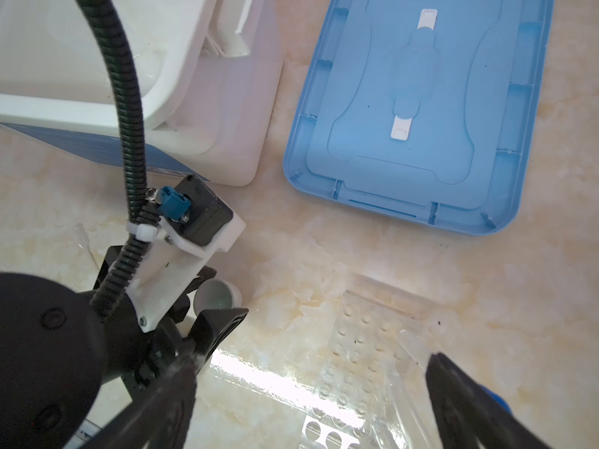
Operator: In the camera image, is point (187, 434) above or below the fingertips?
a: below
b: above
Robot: a
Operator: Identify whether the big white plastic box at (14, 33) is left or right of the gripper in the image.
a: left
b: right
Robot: a
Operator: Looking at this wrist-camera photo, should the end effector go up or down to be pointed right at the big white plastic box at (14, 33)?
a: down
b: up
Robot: b
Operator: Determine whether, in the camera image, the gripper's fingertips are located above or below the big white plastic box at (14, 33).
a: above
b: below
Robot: b
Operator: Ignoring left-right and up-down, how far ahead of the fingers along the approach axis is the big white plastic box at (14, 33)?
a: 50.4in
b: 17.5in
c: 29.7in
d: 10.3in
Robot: d
